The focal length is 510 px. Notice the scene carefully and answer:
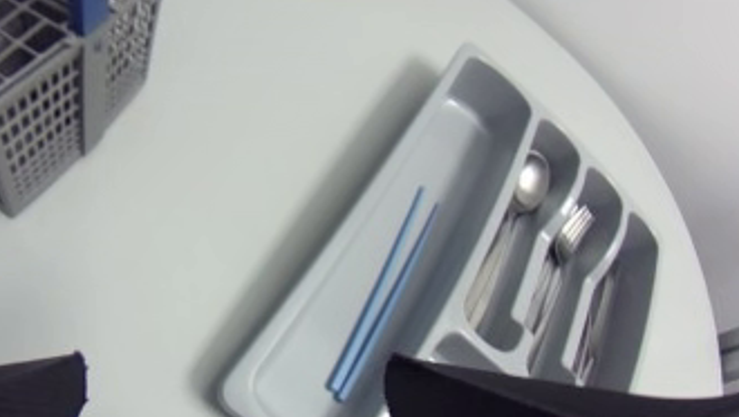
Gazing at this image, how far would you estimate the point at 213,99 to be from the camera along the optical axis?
35.9 centimetres

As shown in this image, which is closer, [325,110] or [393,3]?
[325,110]

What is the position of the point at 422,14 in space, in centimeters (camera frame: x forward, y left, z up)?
(52.7, -6.5, 20.8)

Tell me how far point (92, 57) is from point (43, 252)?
0.125 meters

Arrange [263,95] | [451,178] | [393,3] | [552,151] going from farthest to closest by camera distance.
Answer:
[393,3]
[552,151]
[451,178]
[263,95]

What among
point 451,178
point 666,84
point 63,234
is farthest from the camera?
point 666,84

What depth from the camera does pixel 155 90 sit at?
0.340 meters

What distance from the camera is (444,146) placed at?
444 millimetres

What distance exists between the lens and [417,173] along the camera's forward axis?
0.415 m

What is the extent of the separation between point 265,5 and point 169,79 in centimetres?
13.1

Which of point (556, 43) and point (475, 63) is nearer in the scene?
point (475, 63)

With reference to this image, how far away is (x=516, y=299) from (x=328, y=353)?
0.510 ft

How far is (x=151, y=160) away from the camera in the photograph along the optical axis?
315 millimetres

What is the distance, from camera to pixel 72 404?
8.4cm

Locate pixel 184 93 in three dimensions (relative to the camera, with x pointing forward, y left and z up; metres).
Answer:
(0.351, 0.133, 0.087)

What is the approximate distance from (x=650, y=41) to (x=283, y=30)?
20.09 inches

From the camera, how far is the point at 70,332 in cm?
24.7

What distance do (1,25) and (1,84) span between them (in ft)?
0.116

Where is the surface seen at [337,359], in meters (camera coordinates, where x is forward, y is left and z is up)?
(0.314, 0.018, -0.096)

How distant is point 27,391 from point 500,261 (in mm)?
384

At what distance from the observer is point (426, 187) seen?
1.354ft

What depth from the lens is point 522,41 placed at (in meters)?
0.605
